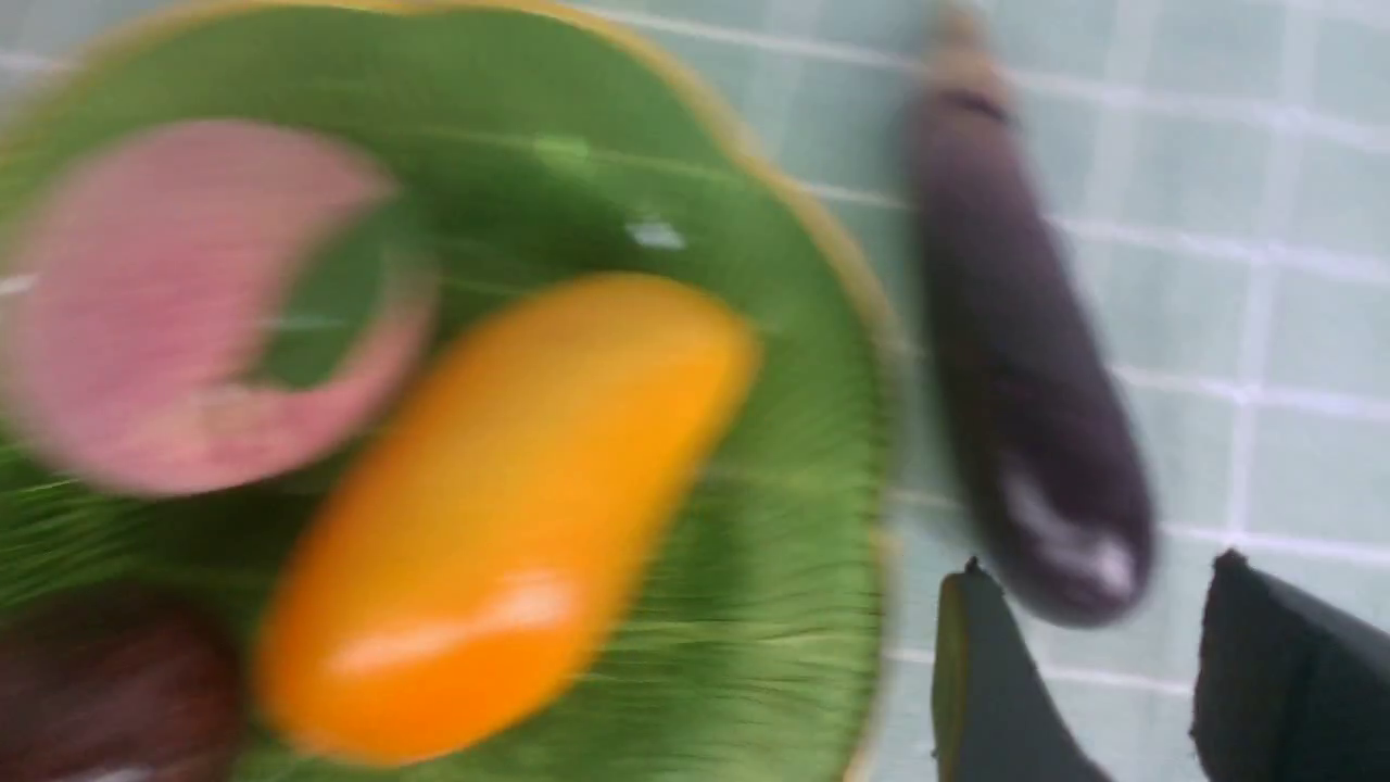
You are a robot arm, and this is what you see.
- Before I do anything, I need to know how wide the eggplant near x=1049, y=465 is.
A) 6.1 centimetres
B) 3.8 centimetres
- B) 3.8 centimetres
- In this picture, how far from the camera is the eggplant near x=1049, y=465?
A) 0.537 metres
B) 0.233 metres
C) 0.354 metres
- B) 0.233 metres
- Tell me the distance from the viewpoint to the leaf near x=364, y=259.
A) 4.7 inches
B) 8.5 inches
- B) 8.5 inches
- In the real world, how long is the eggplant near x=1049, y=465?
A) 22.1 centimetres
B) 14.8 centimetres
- B) 14.8 centimetres
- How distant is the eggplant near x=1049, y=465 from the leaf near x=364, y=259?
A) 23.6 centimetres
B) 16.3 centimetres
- B) 16.3 centimetres
